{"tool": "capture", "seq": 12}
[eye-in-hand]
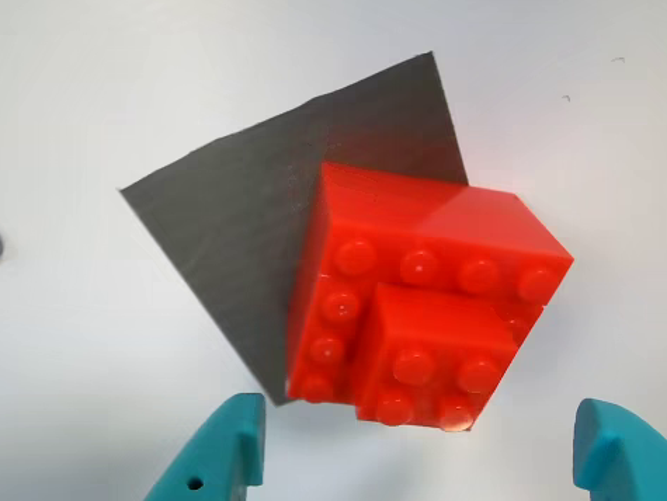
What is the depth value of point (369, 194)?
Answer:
6.0 cm
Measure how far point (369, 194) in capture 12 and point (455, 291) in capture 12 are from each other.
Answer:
1.5 cm
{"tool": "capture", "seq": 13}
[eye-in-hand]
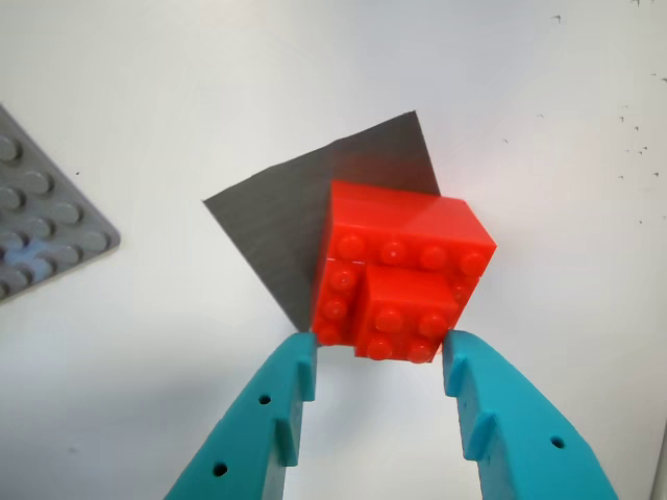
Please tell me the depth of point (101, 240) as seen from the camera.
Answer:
7.7 cm
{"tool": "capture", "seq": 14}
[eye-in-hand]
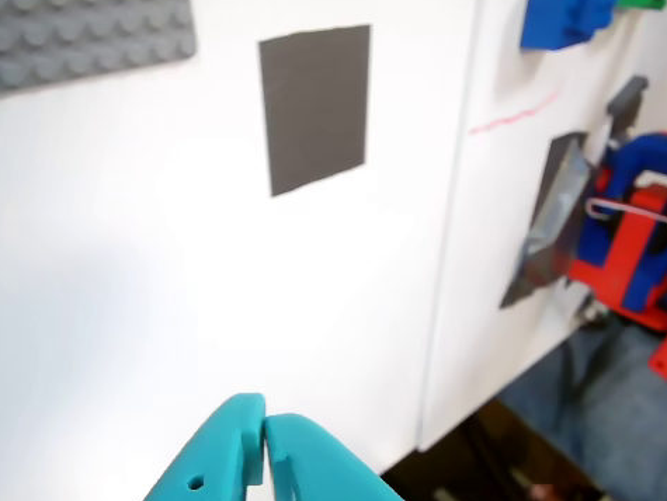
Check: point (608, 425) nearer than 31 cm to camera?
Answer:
no
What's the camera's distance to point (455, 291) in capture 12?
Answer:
6.0 cm
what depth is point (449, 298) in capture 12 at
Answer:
6.0 cm
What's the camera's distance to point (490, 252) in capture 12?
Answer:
5.5 cm
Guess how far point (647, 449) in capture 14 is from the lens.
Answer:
43.7 cm
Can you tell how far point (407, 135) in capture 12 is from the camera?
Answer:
6.5 cm
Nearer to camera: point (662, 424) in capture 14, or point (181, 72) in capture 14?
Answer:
point (181, 72) in capture 14
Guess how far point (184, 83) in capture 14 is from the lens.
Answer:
16.3 cm
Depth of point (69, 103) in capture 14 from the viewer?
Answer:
14.5 cm
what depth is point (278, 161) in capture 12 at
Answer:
6.5 cm
